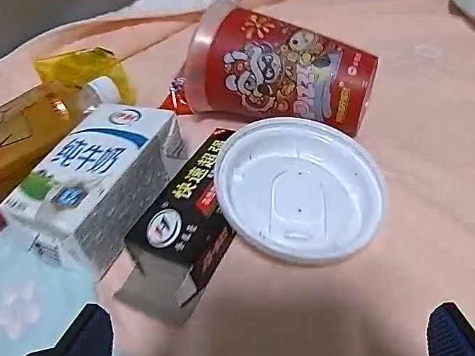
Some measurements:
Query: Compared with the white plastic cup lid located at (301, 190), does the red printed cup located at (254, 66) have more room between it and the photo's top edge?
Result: no
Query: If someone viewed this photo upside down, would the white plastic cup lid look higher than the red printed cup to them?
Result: yes
